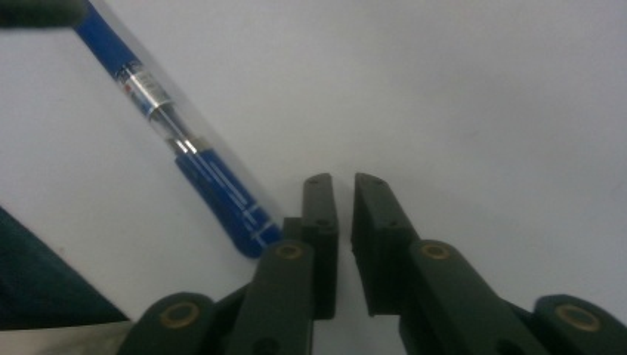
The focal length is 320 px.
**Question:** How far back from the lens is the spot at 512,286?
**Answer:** 0.122 meters

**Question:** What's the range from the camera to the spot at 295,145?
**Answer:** 0.126 meters

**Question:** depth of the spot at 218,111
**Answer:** 0.127 meters

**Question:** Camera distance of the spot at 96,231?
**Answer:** 0.126 meters

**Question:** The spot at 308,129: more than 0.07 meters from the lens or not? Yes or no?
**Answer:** yes

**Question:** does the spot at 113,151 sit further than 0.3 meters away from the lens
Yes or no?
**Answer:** no

